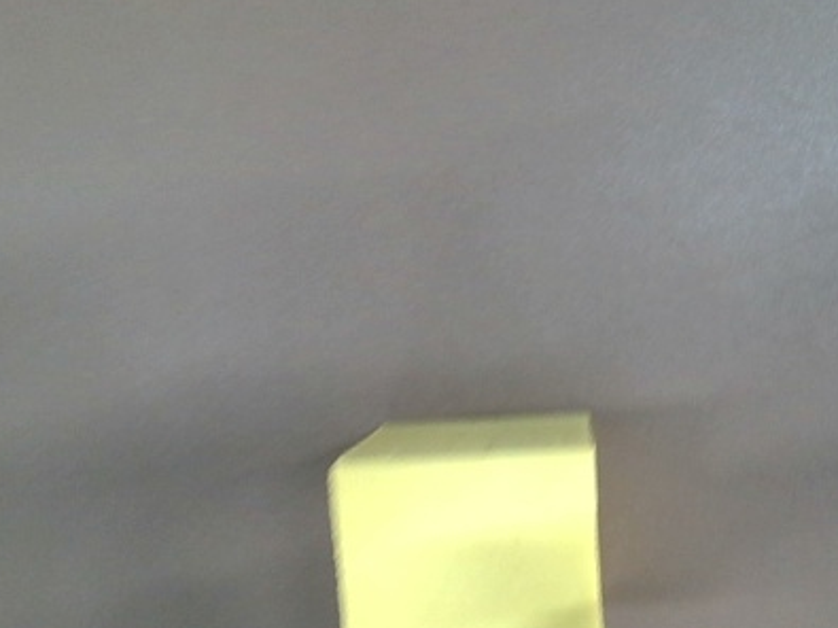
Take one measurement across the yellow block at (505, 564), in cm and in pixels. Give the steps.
Real size ≈ 6.1 cm
Edge pixels: (338, 574), (596, 560)
Size in pixels = sqrt((596 - 338)^2 + (574 - 560)^2) = 258 px
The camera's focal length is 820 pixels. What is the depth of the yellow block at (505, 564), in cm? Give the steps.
Distance from the camera = focal length * real size / size in pixels = 820 * 6.1 / 258 = 19.4 cm
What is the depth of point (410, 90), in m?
0.241
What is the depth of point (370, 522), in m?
0.191
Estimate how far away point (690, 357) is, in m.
0.243
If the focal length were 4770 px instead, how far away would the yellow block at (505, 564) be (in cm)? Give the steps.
Distance from the camera = focal length * real size / size in pixels = 4770 * 6.1 / 258 = 112.8 cm
